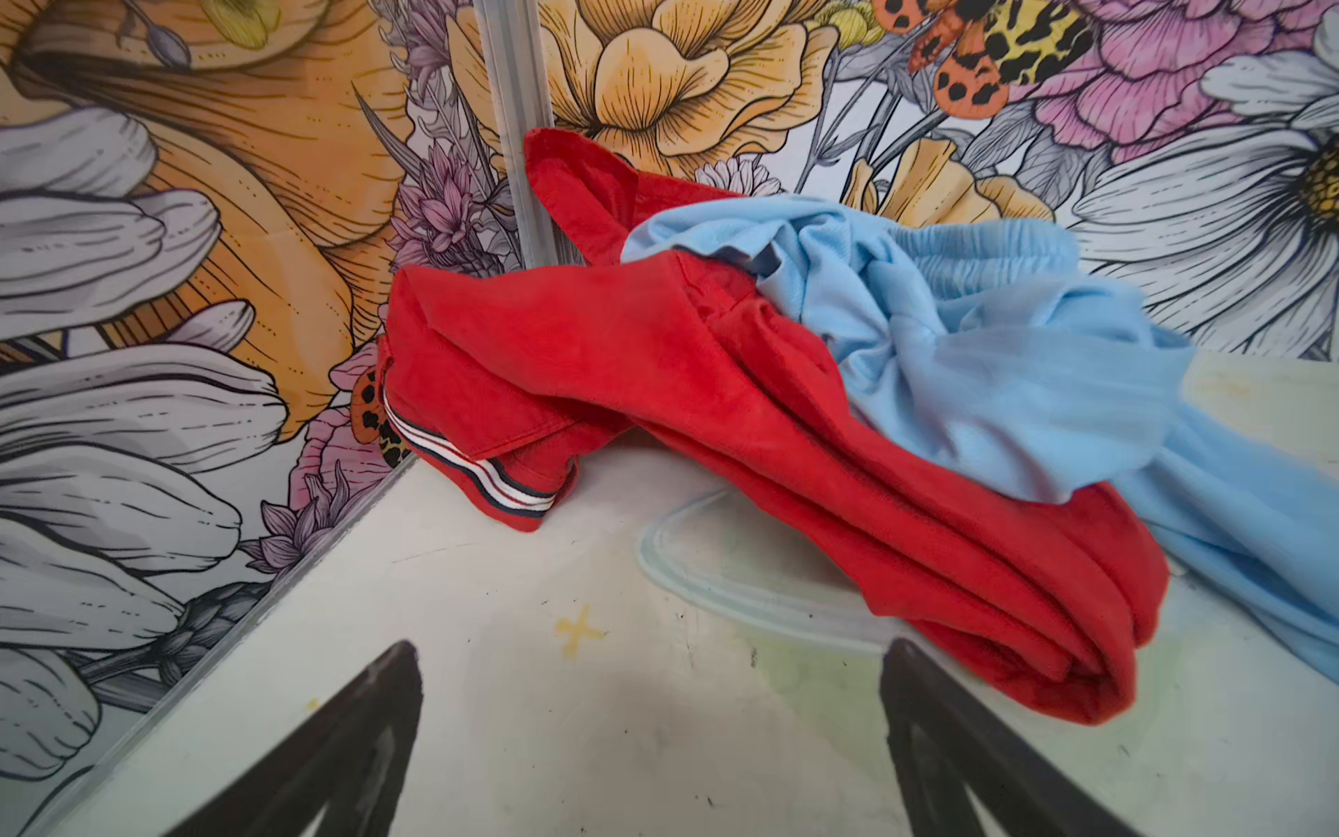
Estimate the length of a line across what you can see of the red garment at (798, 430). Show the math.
Real size ≈ 32.8 cm
Endpoints: (399, 273), (1167, 575)
Size in pixels = √((1167 − 399)² + (575 − 273)²) = 825 px
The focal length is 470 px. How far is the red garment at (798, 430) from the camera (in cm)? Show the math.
Depth = focal length × real size / size in pixels = 470 × 32.8 / 825 = 18.7 cm
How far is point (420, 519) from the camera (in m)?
0.268
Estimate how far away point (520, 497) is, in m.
0.243
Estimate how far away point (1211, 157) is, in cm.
32.7
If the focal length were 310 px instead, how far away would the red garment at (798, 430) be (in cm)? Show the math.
Depth = focal length × real size / size in pixels = 310 × 32.8 / 825 = 12.3 cm
